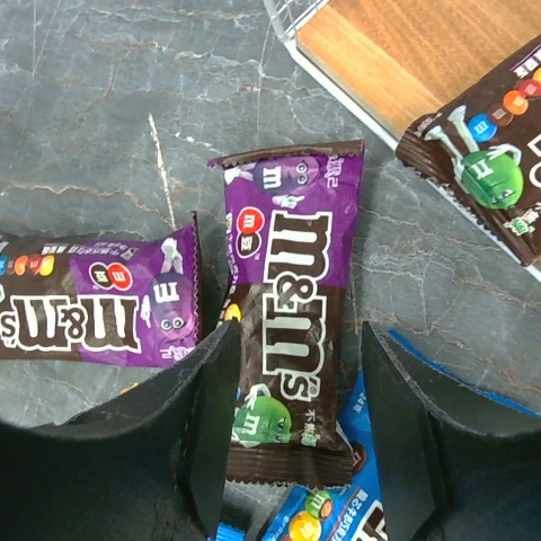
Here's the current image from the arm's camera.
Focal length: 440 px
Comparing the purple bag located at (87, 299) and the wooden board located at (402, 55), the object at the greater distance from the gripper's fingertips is the wooden board.
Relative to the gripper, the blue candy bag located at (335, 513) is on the right.
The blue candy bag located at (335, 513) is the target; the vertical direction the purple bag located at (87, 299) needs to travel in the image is down.
